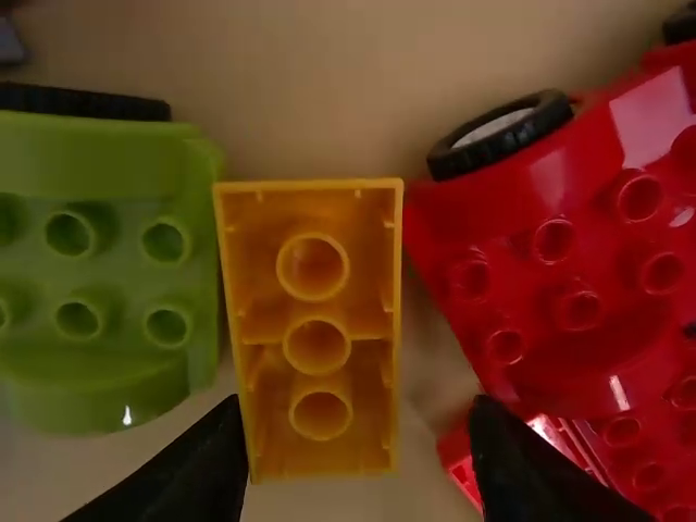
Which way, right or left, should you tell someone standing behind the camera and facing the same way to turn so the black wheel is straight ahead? right
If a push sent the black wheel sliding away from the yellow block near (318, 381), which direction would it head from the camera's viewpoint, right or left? right
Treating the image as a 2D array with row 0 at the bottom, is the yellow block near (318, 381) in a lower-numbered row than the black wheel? yes
